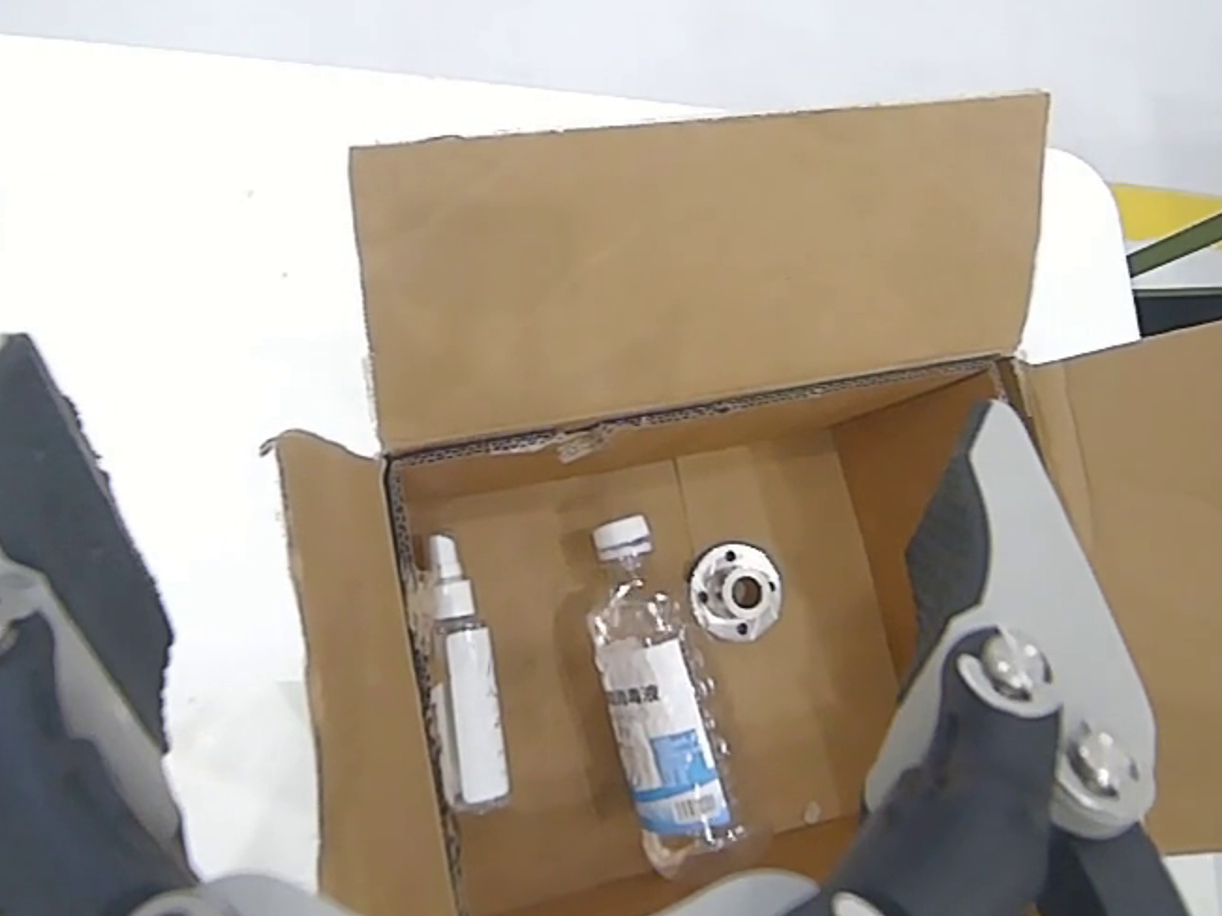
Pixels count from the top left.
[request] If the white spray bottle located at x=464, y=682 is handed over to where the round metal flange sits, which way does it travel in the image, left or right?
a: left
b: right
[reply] b
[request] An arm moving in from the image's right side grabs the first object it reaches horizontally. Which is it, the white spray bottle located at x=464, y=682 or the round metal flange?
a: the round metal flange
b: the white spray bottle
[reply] a
